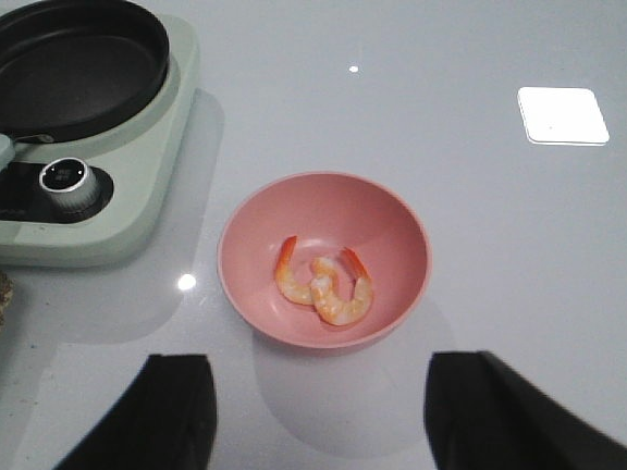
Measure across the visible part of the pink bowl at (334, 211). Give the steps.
True span ~ 13.2 cm
Edges: (218, 260), (430, 260)
Span in pixels = 430 - 218 = 212 px
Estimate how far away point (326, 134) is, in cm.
48.4
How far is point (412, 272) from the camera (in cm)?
34.7
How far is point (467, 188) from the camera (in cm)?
44.4
